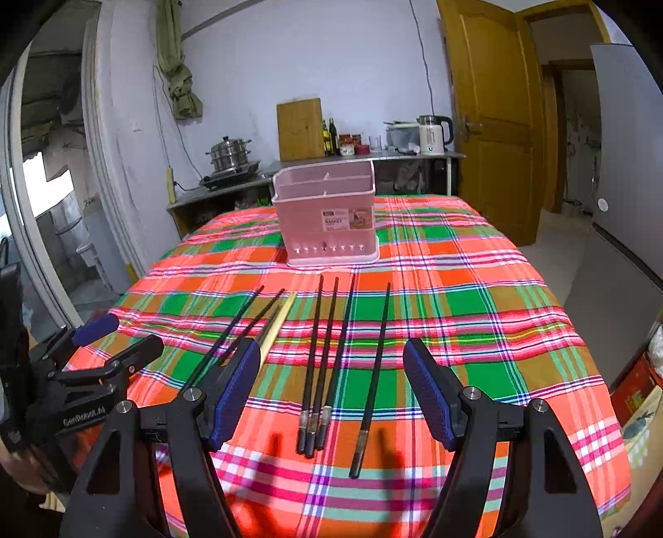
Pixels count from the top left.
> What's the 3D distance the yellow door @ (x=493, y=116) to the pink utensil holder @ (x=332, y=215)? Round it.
Measured point to point, the yellow door @ (x=493, y=116) and the pink utensil holder @ (x=332, y=215) are 1.63m apart.
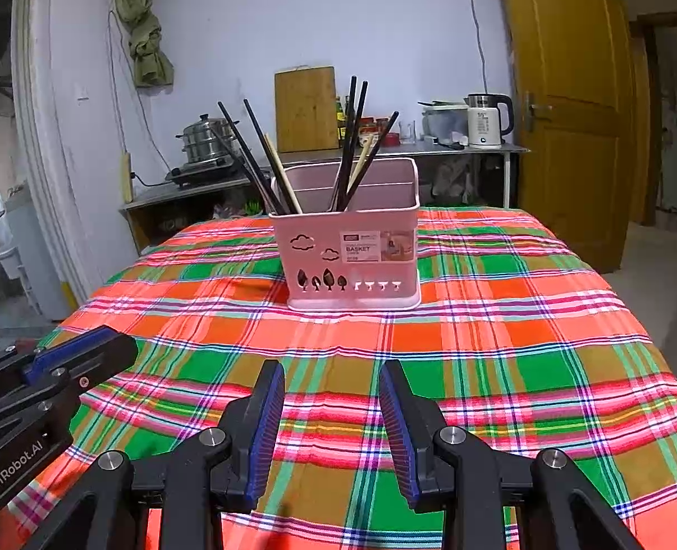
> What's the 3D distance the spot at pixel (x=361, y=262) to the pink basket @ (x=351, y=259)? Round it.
Measured point to point, the spot at pixel (x=361, y=262) and the pink basket @ (x=351, y=259) are 0.01m apart.
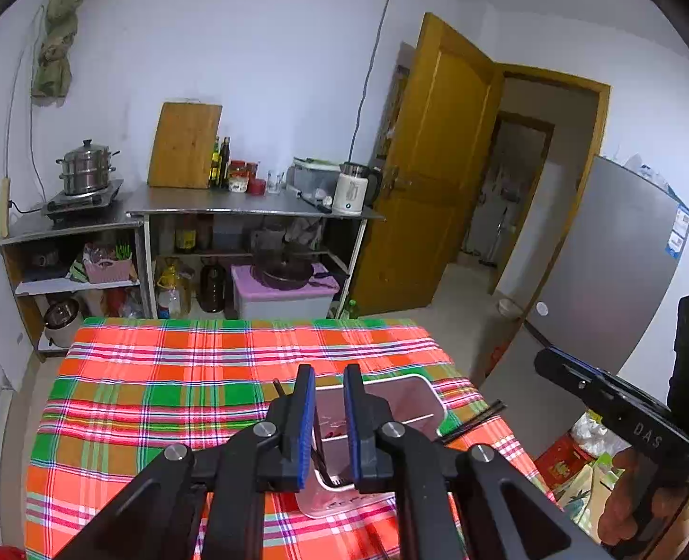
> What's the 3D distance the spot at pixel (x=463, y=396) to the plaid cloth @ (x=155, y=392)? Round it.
Measured point to point, the spot at pixel (x=463, y=396) and the plaid cloth @ (x=155, y=392) are 0.52m apart.
